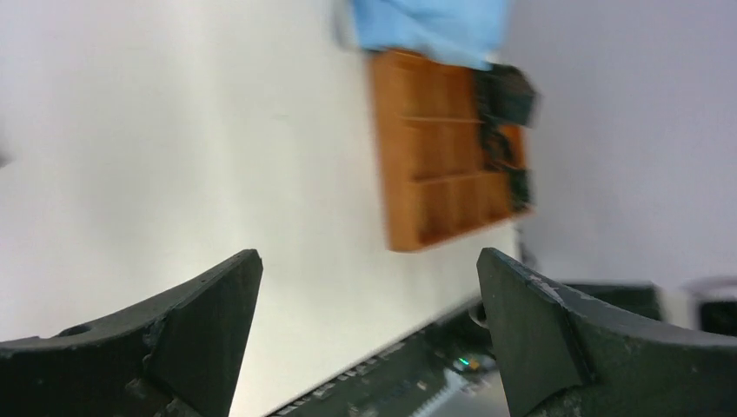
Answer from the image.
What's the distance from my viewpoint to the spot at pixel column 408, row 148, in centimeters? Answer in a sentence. The z-distance from the camera to the spot at pixel column 408, row 148 is 48.4 centimeters.
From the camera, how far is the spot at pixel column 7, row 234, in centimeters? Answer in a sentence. The depth of the spot at pixel column 7, row 234 is 25.9 centimeters.
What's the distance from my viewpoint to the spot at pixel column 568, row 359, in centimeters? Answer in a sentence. Along the camera's viewing axis, the spot at pixel column 568, row 359 is 8.1 centimeters out.
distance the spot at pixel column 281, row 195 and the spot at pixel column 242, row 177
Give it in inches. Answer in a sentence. In the real scene, the spot at pixel column 281, row 195 and the spot at pixel column 242, row 177 are separated by 1.8 inches, point to point.
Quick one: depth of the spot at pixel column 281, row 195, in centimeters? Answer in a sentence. The depth of the spot at pixel column 281, row 195 is 40.3 centimeters.
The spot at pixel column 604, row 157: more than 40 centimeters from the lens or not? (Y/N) Y
